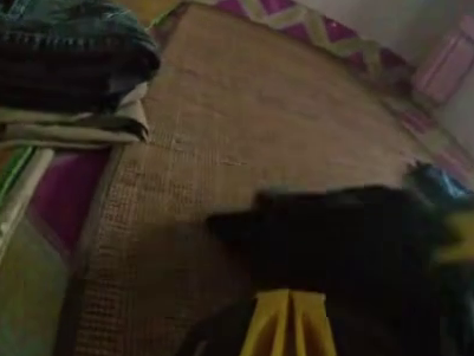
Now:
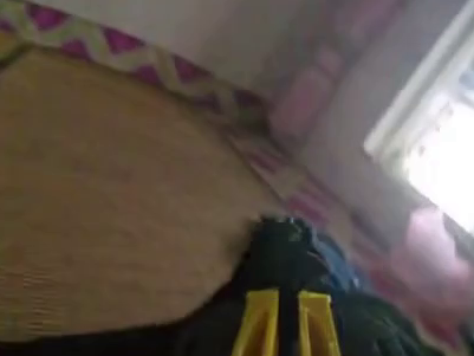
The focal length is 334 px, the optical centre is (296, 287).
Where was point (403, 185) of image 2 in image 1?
out of view
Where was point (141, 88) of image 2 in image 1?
[293, 44]
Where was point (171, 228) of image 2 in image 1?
[354, 161]
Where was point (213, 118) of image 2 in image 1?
[362, 77]
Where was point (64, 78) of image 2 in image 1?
[232, 31]
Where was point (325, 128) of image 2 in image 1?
[467, 95]
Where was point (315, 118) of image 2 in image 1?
[457, 85]
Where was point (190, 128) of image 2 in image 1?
[347, 84]
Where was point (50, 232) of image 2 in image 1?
[270, 146]
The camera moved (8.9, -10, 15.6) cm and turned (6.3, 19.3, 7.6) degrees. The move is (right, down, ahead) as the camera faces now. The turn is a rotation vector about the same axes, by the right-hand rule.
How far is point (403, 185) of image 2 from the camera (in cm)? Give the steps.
In image 1: out of view, so can't triangulate
Depth ≈ 161.3 cm
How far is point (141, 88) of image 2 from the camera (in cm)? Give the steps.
In image 1: (293, 44)
Lens distortion: too large to triangulate
Depth ≈ 139.0 cm
